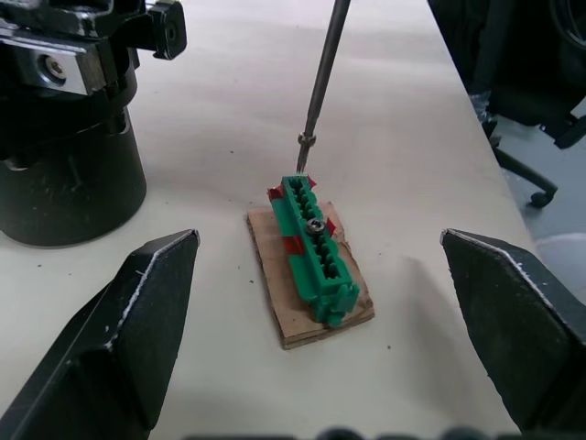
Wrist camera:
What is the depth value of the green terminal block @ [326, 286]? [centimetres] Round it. 9 cm
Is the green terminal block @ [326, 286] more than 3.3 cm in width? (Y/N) N
